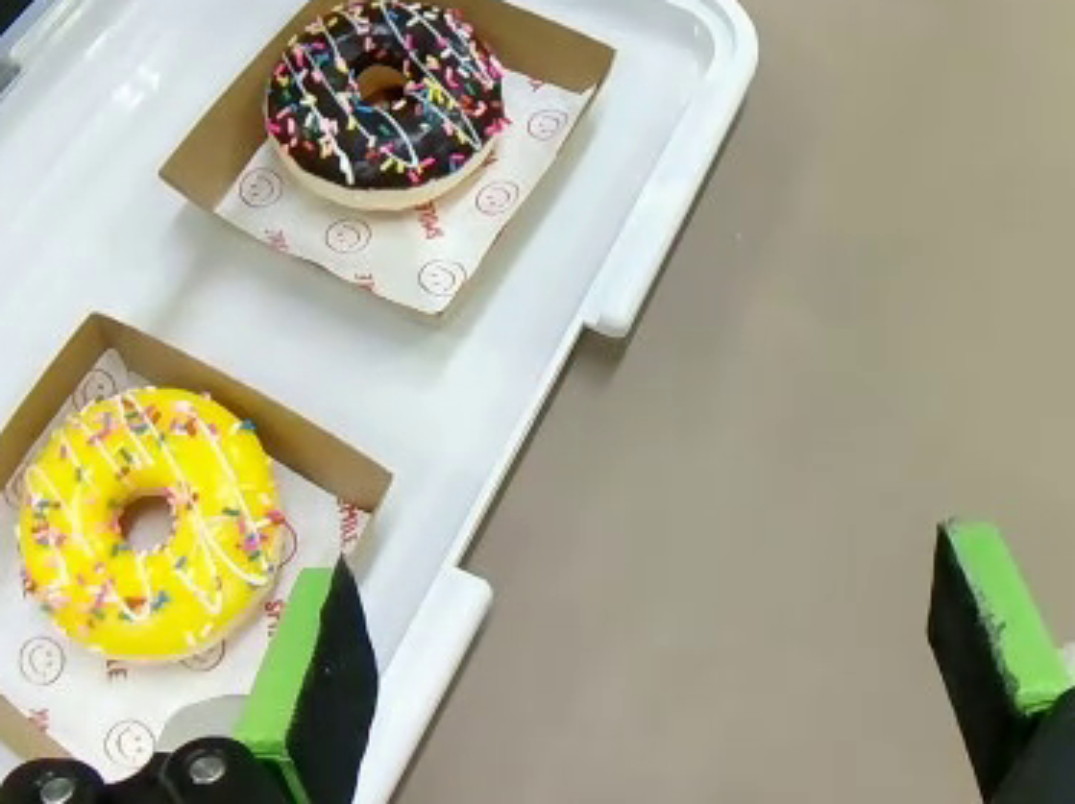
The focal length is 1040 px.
- the sprinkled donut located at [384, 96] width (real) (inches): 3.6
- the yellow donut located at [159, 600] depth from viewpoint (inches): 11.3
- the sprinkled donut located at [384, 96] camera range (inches): 16.4
- measured depth of the shallow brown cardboard tray located at [295, 442] (inches): 13.2
